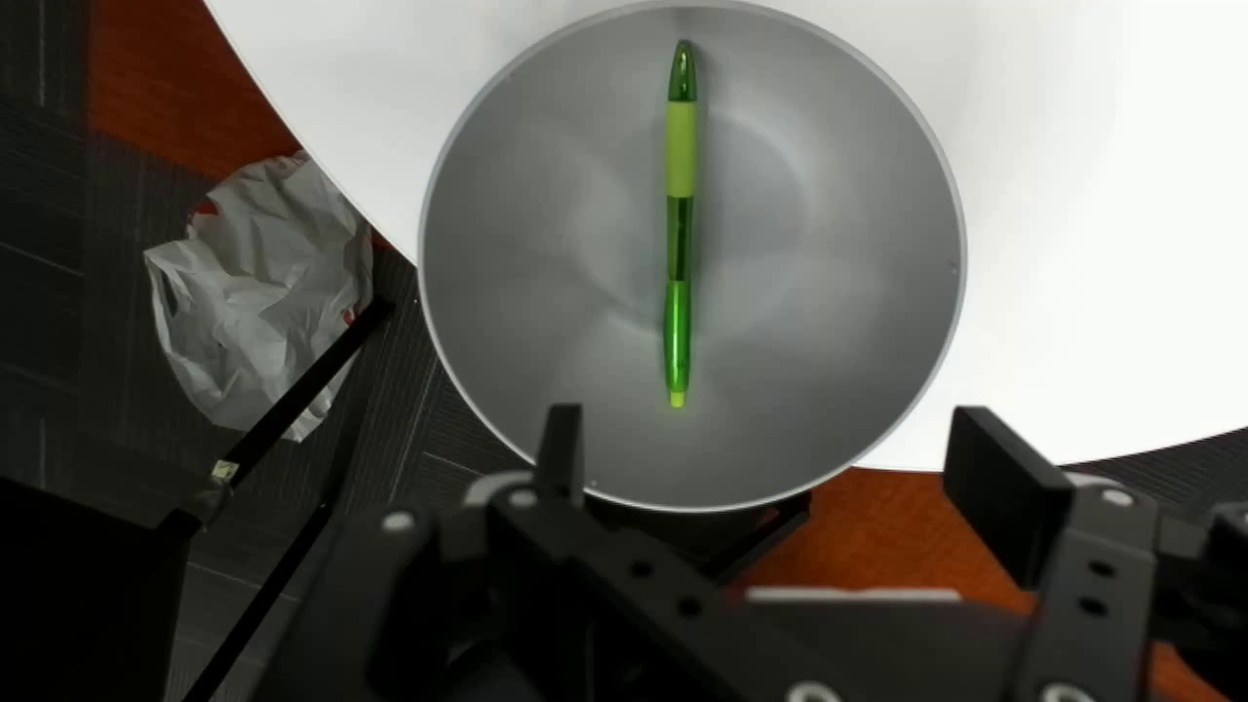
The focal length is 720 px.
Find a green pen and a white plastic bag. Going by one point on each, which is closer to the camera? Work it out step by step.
Green pen: at (682, 84), depth: about 23.1 cm
White plastic bag: at (261, 284), depth: about 87.6 cm
Compare the depths: 23.1 < 87.6
Closer: green pen
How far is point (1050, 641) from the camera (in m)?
0.077
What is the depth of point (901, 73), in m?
0.251
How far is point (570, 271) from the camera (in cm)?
27.3
